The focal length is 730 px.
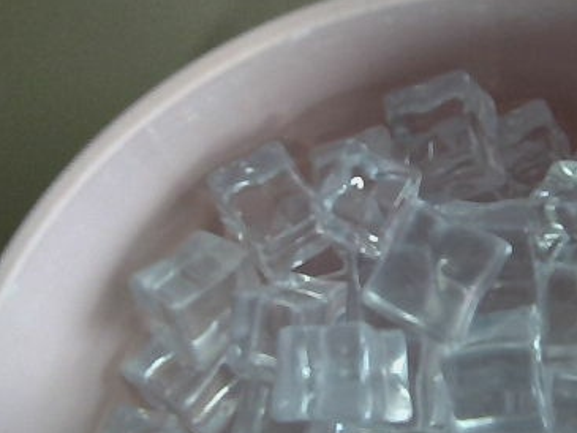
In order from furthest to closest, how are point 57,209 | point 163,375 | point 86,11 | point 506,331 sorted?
point 86,11, point 163,375, point 506,331, point 57,209

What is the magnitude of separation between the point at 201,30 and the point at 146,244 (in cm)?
7.3

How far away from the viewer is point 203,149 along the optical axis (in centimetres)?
15.6

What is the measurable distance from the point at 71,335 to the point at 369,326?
0.064 metres

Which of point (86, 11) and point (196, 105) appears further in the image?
point (86, 11)

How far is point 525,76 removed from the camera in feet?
0.528

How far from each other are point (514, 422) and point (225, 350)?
6.9cm

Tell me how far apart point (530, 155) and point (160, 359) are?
10.3 cm

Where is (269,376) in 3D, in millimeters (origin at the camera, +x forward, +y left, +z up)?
(171, 4, -37)

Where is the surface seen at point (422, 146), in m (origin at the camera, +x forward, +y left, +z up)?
(0.167, -0.031, 0.016)

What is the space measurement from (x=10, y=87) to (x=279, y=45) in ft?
0.421

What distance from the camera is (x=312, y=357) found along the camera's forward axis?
0.158 metres

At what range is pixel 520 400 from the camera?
0.158 meters

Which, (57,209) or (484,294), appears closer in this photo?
(57,209)

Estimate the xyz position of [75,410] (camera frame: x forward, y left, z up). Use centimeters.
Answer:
(17.2, 4.9, -4.4)

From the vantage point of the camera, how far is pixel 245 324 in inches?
6.84

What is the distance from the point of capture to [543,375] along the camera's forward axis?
0.514ft

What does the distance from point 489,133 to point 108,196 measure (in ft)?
0.293

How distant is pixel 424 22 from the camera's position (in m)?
0.127

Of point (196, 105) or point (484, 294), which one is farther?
point (484, 294)

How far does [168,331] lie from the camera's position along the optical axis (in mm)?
177

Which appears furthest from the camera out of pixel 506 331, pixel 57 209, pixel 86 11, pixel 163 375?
pixel 86 11

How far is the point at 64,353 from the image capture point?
0.525ft
